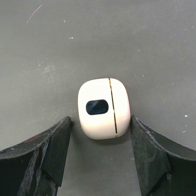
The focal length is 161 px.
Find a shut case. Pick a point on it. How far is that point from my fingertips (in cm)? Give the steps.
Where the fingertips would meet: at (101, 121), depth ≈ 14.9 cm
Shut case: at (104, 108), depth ≈ 13.0 cm
Forward = object depth - fingertip depth = 13.0 - 14.9 = -1.9 cm
Right of the fingertips ≈ 0.3 cm
Down from the fingertips ≈ -1.3 cm
Straight-line distance = sqrt(forward^2 + right^2 + down^2) = sqrt((-1.9)^2 + 0.3^2 + (-1.3)^2) = 2.3 cm
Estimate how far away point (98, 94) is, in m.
0.13
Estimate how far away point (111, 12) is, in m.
0.18
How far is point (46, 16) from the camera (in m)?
0.17
